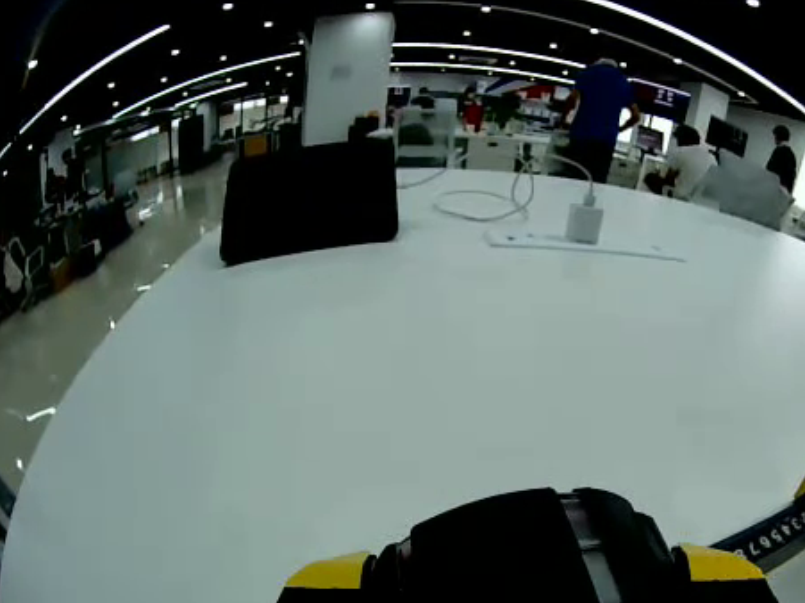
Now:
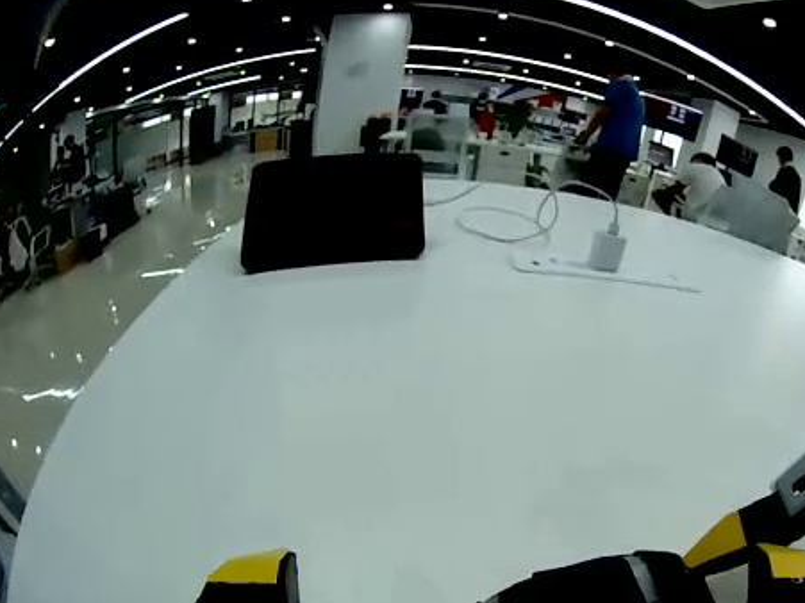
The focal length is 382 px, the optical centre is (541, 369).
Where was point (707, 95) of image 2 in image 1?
[695, 78]
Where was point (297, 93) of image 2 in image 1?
[284, 98]
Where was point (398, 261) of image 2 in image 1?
[377, 243]
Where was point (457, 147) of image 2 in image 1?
[445, 140]
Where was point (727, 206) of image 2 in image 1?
[718, 185]
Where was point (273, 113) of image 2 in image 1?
[262, 119]
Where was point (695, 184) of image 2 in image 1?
[686, 167]
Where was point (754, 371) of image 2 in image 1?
[743, 336]
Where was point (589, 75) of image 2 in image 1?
[576, 64]
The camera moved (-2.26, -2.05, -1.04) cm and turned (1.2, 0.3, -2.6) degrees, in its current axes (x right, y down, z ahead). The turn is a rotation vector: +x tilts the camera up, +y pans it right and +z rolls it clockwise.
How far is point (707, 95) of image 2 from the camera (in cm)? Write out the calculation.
Same point in image 1: (695, 78)
Lens distortion: too large to triangulate
Depth by eye ≈ 463.2 cm
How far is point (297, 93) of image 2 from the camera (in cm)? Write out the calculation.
Same point in image 1: (284, 98)
Lens distortion: too large to triangulate
Depth by eye ≈ 344.7 cm
